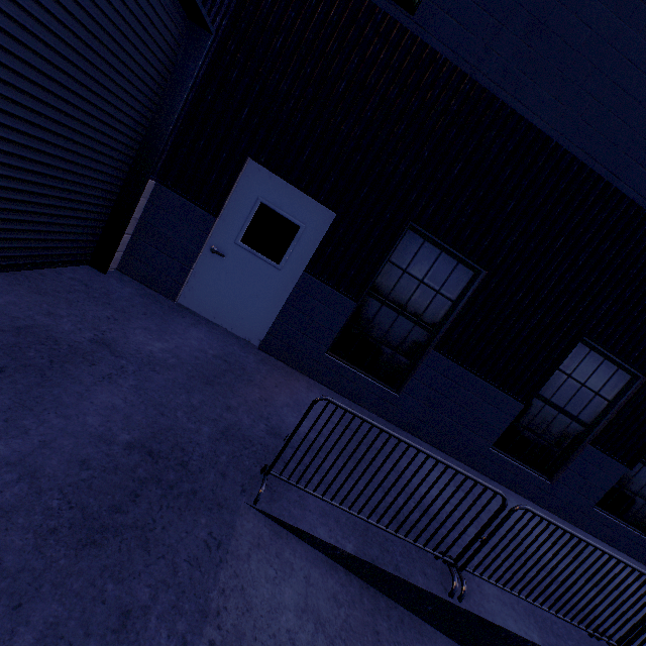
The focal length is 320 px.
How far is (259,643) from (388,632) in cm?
122

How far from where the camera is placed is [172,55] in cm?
394

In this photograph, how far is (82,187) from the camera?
376cm

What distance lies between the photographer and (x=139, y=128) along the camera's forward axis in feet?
13.5

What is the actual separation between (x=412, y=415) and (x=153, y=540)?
15.0 ft

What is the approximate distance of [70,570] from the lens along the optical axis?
158 centimetres

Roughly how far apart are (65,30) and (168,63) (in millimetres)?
1497

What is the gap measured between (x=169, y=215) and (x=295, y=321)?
8.14 ft

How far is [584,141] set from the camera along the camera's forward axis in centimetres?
469

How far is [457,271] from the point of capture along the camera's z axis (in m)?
5.25

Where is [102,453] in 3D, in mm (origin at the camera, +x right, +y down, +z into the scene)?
(-1511, 896, 2213)

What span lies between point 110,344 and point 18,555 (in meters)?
2.13

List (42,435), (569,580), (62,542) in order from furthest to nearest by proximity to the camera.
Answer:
(569,580), (42,435), (62,542)

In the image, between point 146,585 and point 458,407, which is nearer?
point 146,585

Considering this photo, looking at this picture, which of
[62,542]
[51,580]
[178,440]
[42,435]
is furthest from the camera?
[178,440]

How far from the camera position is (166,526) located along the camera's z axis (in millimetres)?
2020

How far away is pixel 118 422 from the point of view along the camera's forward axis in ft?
8.25

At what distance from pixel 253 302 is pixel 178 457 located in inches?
121

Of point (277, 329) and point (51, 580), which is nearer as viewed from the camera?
point (51, 580)

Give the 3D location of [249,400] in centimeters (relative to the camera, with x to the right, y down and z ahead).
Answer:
(-87, 92, 384)

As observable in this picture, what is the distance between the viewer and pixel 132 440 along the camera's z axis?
8.01 ft

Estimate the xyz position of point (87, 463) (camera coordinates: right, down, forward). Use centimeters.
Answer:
(-153, 91, 209)

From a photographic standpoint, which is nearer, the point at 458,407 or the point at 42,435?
the point at 42,435
